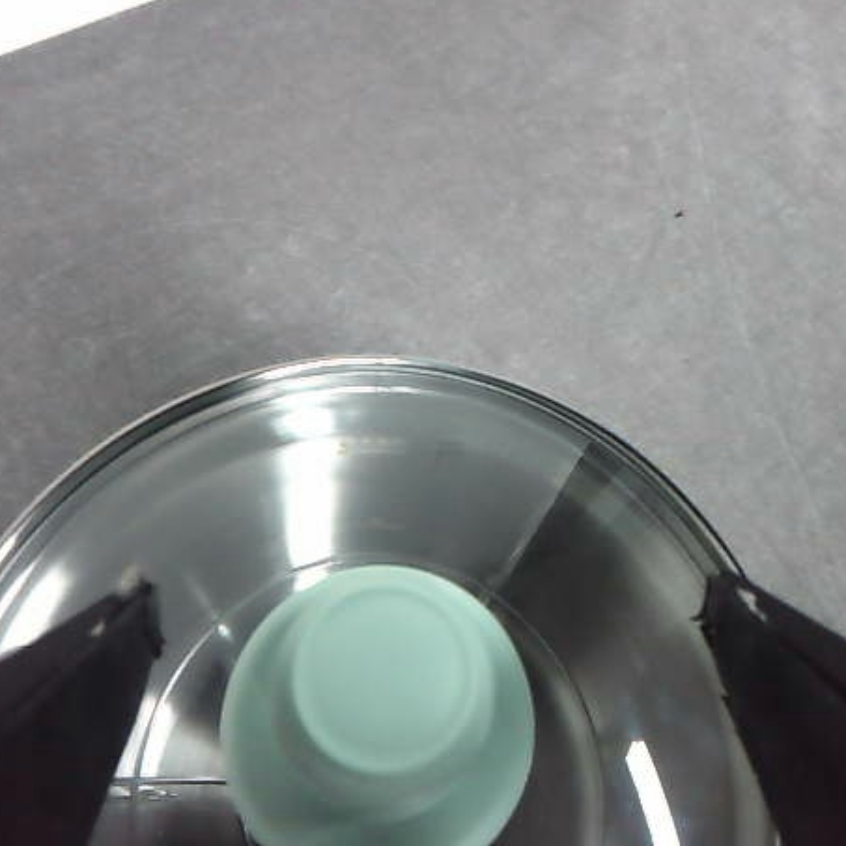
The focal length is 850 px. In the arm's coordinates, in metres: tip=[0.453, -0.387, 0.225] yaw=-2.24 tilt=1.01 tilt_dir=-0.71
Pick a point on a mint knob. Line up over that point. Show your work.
Mint knob: pixel (378, 695)
Going straight down, the gripper lands at: (440, 606)
Offset right in the picture ≈ -0.009 m
Offset up in the picture ≈ -0.012 m
Picture right, in the arm's axes = (cos(yaw), sin(yaw)) = (cos(-2.24), sin(-2.24)) = (-0.620, -0.784)
Picture up, in the arm's axes = (-sin(yaw), cos(yaw)) = (0.784, -0.620)
Move = offset right × picture right + offset up × picture up = -0.009 × (-0.620, -0.784) + (-0.012) × (0.784, -0.620) = (-0.004, 0.014) m
New position = tip + move = (0.453, -0.387) + (-0.004, 0.014) = (0.449, -0.373) m
Length of the move = √((-0.004)² + 0.014²) = 0.015 m
Lined up before the move (within 0.02 m)? 0.015 < 0.02, so yes
